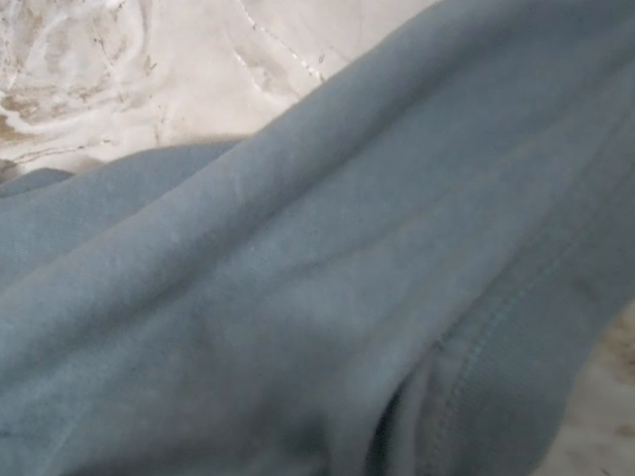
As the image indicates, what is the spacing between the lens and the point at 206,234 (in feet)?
0.352

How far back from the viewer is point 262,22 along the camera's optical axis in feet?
0.501

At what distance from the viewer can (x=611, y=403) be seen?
0.103 meters

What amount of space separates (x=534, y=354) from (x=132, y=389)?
0.101m

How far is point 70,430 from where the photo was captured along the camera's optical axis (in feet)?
0.315

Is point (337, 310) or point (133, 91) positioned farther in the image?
point (133, 91)

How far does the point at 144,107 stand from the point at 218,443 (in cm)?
11.8

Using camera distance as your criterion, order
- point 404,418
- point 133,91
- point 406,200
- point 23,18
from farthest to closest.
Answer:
point 23,18 > point 133,91 > point 406,200 > point 404,418

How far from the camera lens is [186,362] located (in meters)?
0.103

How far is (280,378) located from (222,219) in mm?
43

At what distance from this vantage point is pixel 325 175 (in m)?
0.116

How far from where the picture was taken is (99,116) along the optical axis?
0.495ft

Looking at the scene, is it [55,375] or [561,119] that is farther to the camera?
[561,119]

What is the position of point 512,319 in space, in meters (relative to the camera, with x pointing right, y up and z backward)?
(0.045, -0.019, -0.104)

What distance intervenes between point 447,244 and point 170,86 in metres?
0.112

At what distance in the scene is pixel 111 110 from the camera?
0.151 m

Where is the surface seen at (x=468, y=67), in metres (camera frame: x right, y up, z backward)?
(0.040, 0.044, -0.126)

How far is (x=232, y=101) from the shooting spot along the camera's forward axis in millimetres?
144

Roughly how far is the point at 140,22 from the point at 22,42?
2.47 inches

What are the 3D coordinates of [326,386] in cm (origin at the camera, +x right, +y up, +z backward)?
(0.2, -3.6, -10.1)

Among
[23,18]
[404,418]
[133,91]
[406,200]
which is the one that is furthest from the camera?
[23,18]
